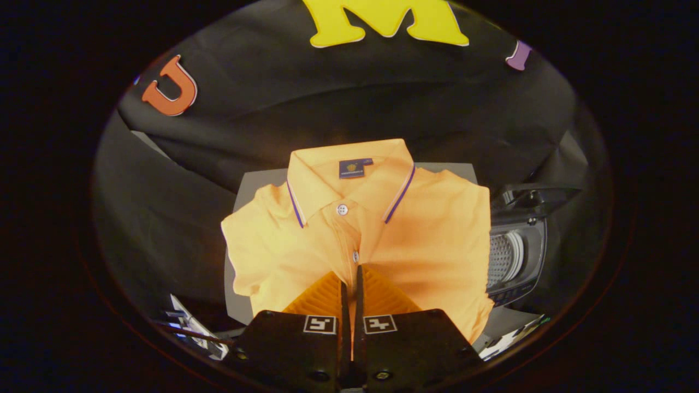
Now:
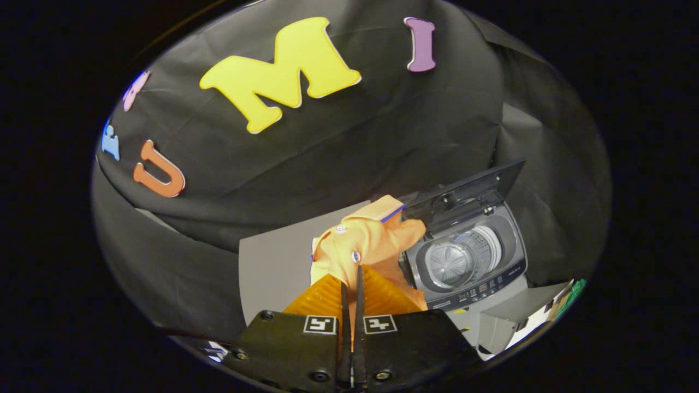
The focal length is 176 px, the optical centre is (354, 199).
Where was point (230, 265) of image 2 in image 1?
[222, 204]
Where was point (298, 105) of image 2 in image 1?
[389, 35]
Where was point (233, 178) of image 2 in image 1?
[258, 98]
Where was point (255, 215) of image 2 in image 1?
[267, 149]
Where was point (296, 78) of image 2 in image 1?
[402, 12]
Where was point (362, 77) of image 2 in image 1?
[468, 44]
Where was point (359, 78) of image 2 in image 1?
[466, 43]
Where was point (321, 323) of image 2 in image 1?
on the gripper
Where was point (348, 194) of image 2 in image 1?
hidden
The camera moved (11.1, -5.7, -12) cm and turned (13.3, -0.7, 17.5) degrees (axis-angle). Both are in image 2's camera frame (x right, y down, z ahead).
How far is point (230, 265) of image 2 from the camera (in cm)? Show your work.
Match in image 1: (222, 204)
Lens distortion: too large to triangulate
Estimated depth ≈ 76.7 cm
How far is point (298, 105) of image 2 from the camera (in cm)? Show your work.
Match in image 1: (389, 35)
Lens distortion: too large to triangulate
Estimated depth ≈ 39.3 cm
